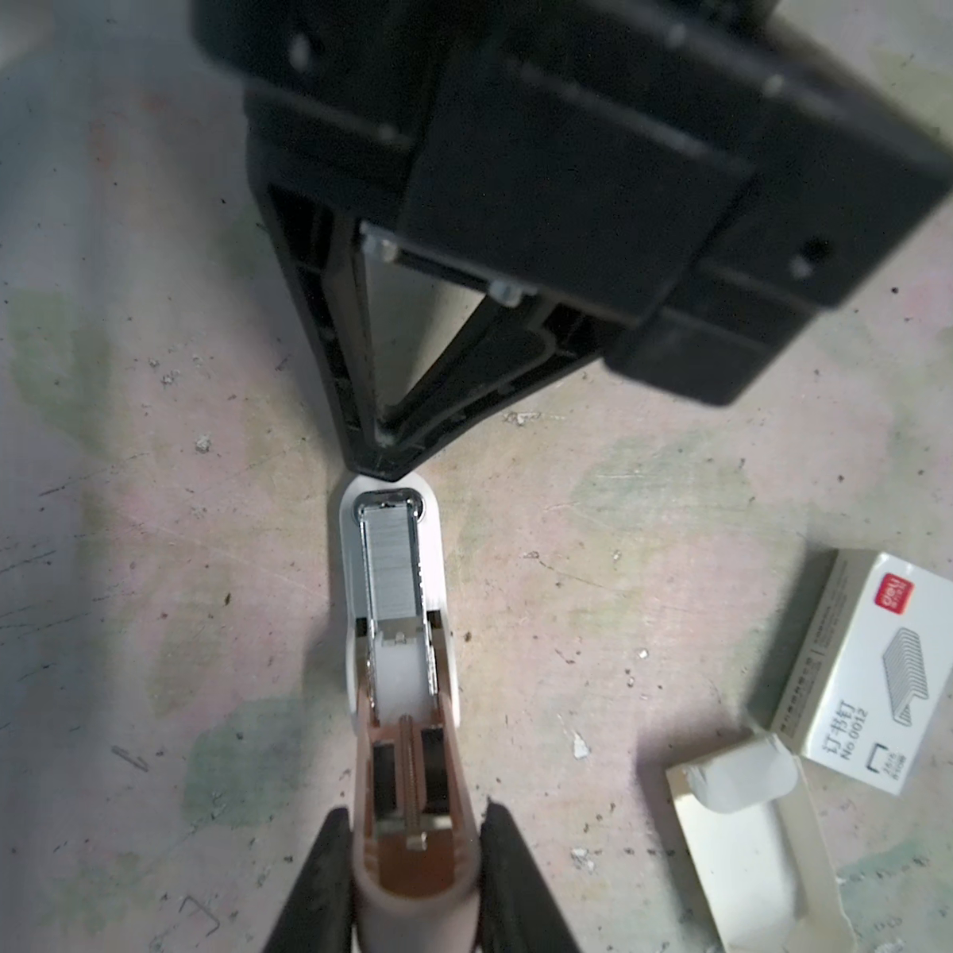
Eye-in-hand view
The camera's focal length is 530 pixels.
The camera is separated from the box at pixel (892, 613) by 13.9 centimeters.
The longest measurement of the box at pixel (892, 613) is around 5.3 centimeters.
